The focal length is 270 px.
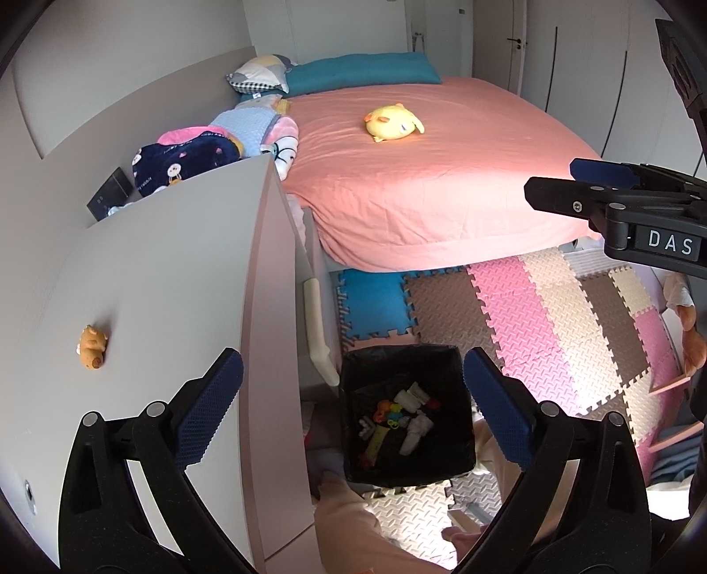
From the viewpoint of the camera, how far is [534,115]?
3.646ft

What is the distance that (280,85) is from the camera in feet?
4.46

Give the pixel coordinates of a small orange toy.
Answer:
(93,351)

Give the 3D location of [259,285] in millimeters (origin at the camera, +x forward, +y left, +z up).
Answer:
(255, 94, -3)

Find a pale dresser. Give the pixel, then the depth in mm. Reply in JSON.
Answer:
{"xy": [155, 287], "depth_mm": 237}

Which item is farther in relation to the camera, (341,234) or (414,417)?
(341,234)

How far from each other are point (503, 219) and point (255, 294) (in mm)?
951

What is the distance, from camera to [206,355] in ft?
0.61

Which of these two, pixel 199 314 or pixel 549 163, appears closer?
pixel 199 314

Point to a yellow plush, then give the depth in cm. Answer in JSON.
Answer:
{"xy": [393, 122], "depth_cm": 87.0}

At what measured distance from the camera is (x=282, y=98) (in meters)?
1.47

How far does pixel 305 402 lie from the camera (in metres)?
0.81

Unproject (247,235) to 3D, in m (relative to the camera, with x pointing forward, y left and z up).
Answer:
(0.264, 0.111, 0.049)

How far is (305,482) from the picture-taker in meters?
0.25

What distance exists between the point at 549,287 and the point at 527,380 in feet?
1.52

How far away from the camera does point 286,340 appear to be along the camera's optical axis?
0.32 meters

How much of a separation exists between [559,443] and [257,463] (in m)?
0.19

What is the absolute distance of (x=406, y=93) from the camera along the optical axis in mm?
1333

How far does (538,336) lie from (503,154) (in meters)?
0.71

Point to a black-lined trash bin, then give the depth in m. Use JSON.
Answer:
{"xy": [389, 367], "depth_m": 0.784}

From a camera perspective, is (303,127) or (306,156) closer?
(306,156)

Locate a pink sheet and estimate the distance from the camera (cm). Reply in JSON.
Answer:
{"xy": [442, 186], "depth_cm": 78.8}
